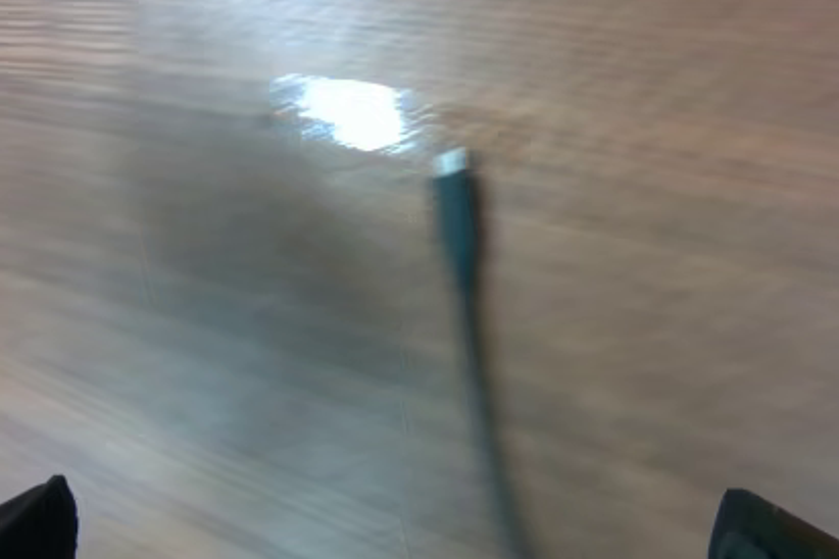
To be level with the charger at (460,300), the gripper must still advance 10.9 centimetres.
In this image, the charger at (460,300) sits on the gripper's right.
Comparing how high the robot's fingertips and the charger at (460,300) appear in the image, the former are lower.
